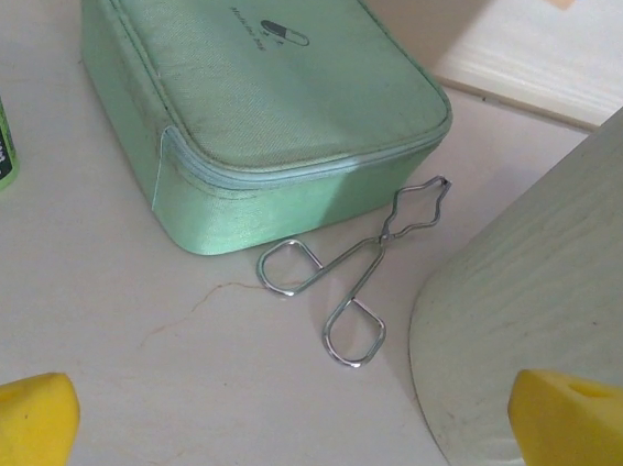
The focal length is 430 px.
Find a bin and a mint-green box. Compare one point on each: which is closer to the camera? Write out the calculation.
Bin: at (527, 301), depth ~ 21.5 cm
Mint-green box: at (263, 103), depth ~ 26.8 cm
Depths: 21.5 < 26.8
Closer: bin
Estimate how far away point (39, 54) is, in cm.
35.0
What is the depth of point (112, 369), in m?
0.246
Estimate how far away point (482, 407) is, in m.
0.242
